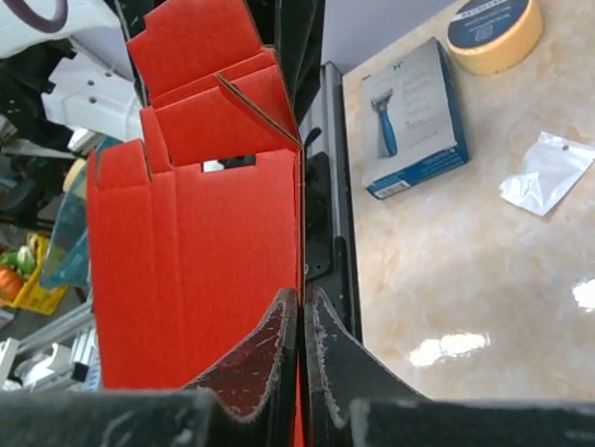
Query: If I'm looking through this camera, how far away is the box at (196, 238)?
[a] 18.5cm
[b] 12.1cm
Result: [a]
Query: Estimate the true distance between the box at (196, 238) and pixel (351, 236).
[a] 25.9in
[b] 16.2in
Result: [b]
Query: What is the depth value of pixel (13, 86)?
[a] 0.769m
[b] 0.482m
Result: [b]
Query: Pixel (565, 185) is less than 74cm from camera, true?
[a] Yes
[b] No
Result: [a]
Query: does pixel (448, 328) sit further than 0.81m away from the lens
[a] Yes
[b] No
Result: [b]
